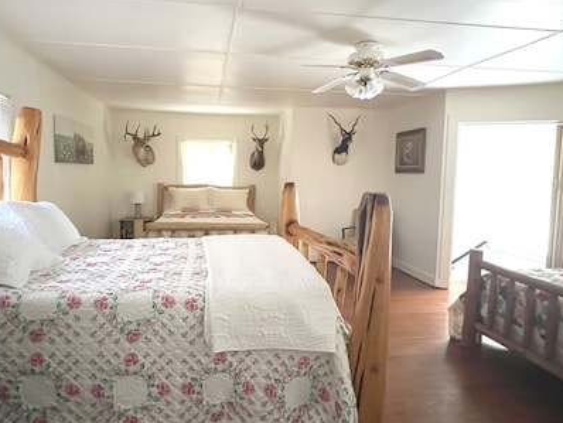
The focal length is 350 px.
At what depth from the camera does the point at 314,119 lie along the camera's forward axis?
16.1ft

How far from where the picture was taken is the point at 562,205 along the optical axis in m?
4.12

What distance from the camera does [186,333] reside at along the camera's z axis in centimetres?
138

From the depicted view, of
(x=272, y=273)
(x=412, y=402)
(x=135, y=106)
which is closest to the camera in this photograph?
(x=272, y=273)

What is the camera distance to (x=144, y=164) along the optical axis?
17.7 ft

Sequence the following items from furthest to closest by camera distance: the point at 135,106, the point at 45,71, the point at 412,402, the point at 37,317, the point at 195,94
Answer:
the point at 135,106, the point at 195,94, the point at 45,71, the point at 412,402, the point at 37,317

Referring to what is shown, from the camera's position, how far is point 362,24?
2187 millimetres

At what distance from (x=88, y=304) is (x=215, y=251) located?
90 centimetres

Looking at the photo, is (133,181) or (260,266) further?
(133,181)

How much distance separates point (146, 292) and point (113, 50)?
2105mm

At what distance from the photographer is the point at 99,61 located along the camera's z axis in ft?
9.34

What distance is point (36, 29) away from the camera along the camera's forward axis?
7.09 ft

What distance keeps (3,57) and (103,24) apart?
87 centimetres

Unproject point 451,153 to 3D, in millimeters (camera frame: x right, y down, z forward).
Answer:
(1900, -668, 4104)

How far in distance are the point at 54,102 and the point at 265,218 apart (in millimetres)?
3496

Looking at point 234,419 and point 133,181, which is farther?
point 133,181

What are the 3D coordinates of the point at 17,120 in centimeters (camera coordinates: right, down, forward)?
(-195, -67, 239)

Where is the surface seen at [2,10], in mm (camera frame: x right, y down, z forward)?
(-1664, -1193, 1896)

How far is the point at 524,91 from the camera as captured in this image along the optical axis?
397cm

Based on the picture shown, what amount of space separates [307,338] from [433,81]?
3197 millimetres

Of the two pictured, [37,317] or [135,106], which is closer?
[37,317]

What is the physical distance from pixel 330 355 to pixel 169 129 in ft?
16.0

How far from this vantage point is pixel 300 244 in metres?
2.63
